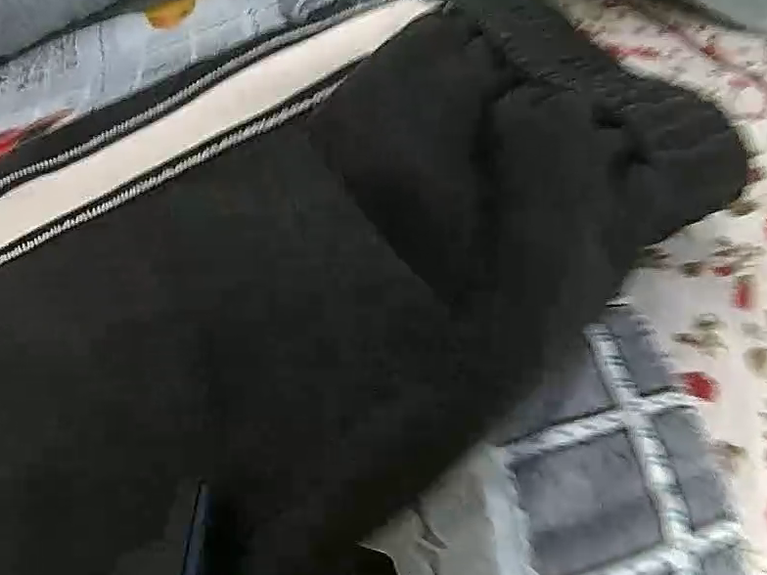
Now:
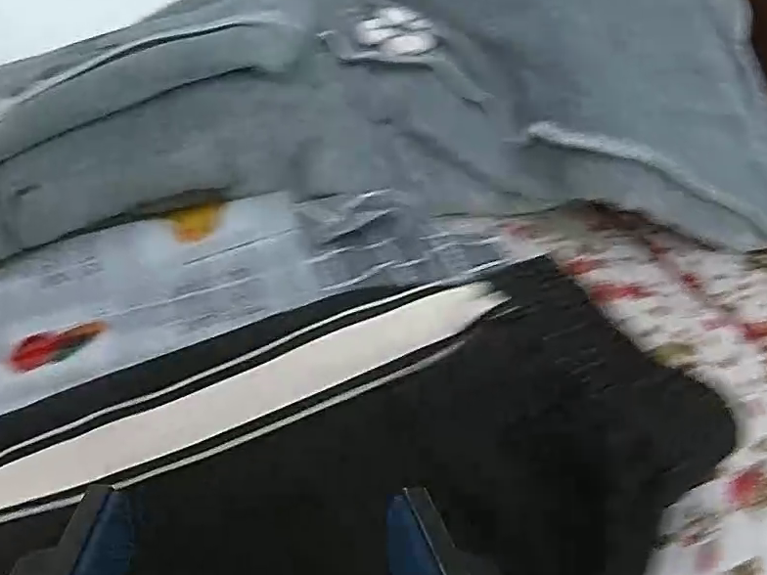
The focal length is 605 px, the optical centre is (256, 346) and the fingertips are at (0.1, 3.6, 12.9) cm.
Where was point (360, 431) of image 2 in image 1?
[288, 160]
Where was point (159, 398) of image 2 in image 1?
[72, 157]
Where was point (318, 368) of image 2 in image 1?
[238, 102]
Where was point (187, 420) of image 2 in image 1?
[97, 173]
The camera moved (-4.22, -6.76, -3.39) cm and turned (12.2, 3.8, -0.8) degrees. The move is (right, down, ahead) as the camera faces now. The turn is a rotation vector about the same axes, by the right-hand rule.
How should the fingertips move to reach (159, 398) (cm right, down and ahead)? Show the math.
Match in image 1: (72, 157)
Lens distortion: too large to triangulate
Depth ~ 29.5 cm
Right of the camera = (x - centre x) * depth / focal length = (159 - 256) * 29.5 / 605 = -4.7 cm
Down from the camera = (y - centre y) * depth / focal length = (398 - 346) * 29.5 / 605 = 2.5 cm
From the fingertips = (right, down, depth) - fingertips = (-4.7, 2.5, 29.5) - (0.1, 3.6, 12.9) = (-4.8, -1.1, 16.6) cm
Between the fingers? no
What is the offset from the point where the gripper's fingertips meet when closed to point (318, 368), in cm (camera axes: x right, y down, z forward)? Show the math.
Match in image 1: (238, 102)
Lens distortion: too large to triangulate
Depth ~ 27.9 cm
Right of the camera = (x - centre x) * depth / focal length = (318 - 256) * 27.9 / 605 = 2.9 cm
Down from the camera = (y - centre y) * depth / focal length = (368 - 346) * 27.9 / 605 = 1.0 cm
From the fingertips = (right, down, depth) - fingertips = (2.9, 1.0, 27.9) - (0.1, 3.6, 12.9) = (2.8, -2.6, 15.0) cm
Between the fingers? no
